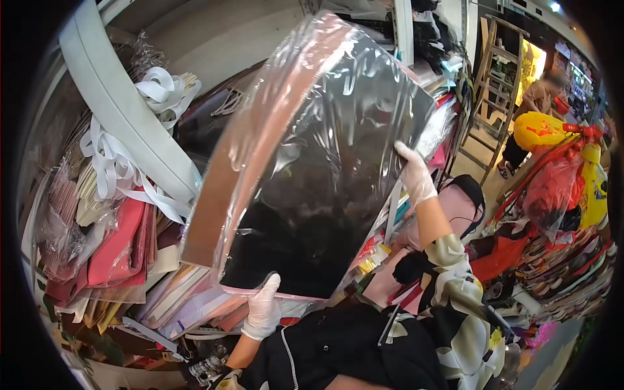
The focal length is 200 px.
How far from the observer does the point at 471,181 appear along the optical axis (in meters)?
0.96

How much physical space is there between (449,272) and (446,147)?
1.03 m

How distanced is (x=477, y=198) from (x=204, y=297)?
55.40 inches

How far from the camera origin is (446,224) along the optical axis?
357 millimetres

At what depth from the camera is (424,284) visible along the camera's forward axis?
1.099 ft

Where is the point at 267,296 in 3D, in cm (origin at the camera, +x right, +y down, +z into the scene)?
(-9.0, 17.8, 30.9)

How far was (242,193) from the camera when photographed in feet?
0.92

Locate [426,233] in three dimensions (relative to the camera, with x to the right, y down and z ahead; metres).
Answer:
(0.225, 0.082, 0.368)

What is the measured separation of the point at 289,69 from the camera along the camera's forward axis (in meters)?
0.28

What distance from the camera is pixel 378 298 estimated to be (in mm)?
1454

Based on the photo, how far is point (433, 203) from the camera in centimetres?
38.0

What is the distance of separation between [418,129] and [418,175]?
0.11 meters

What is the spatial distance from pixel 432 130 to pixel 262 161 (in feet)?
2.52

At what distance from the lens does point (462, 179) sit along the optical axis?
99.3 centimetres

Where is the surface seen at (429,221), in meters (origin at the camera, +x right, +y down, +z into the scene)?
(0.231, 0.056, 0.368)

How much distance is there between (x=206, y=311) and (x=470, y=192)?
140.2 centimetres

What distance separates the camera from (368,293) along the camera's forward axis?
4.854 feet
